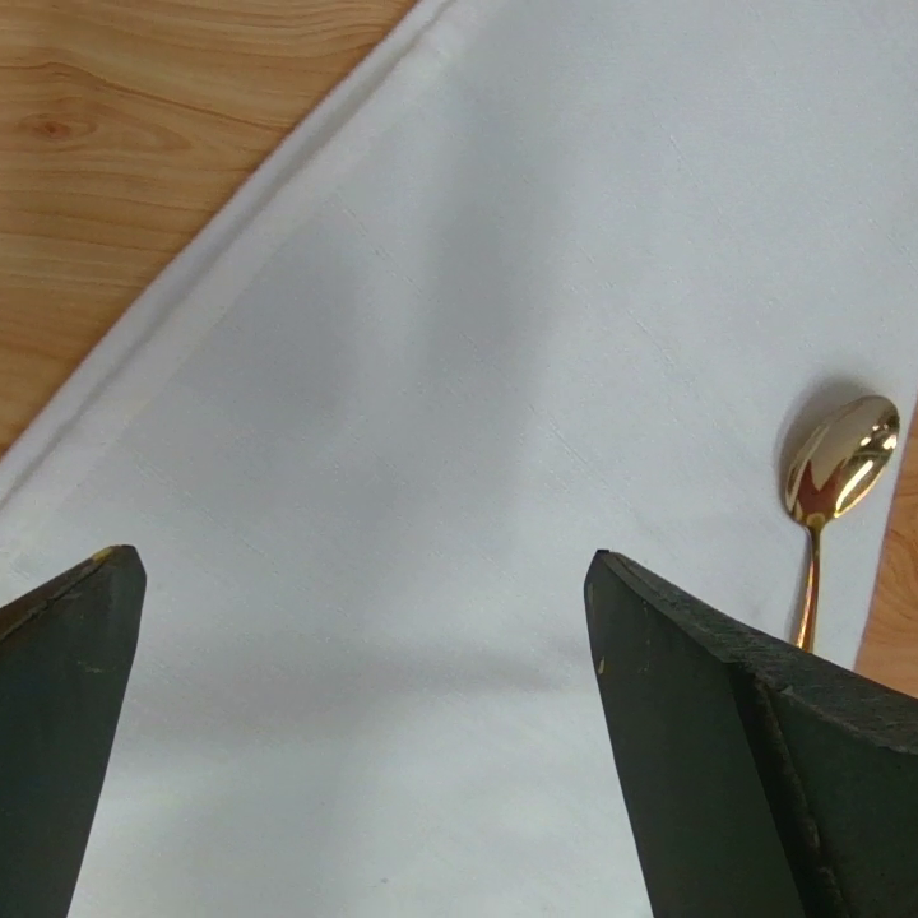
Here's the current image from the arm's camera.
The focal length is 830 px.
The along-axis distance from the fingertips to the spoon at x=838, y=459 works out to 9 centimetres.
Laterally, the spoon at x=838, y=459 lies away from the gripper tips by 15 centimetres to the right.
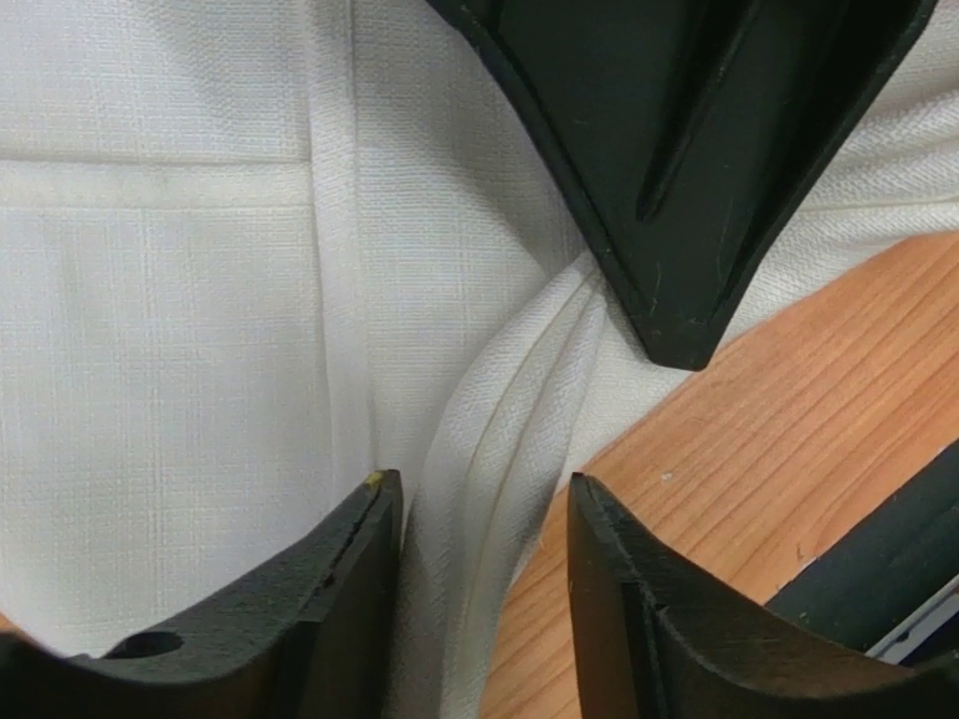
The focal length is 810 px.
The along-axis distance from the fingertips to the napkin at x=55, y=277 works out to 4 centimetres.
Laterally, the napkin at x=55, y=277 lies away from the gripper tips by 9 centimetres to the left.
